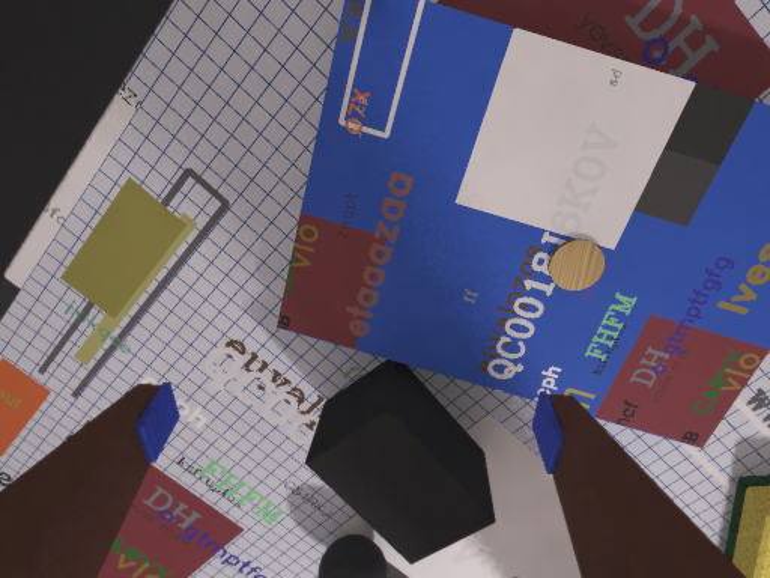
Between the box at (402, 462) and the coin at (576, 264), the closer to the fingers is the box.
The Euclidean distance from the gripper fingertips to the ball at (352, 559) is 170 mm.
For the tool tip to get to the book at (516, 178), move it 57 mm right, 39 mm up and 83 mm forward.
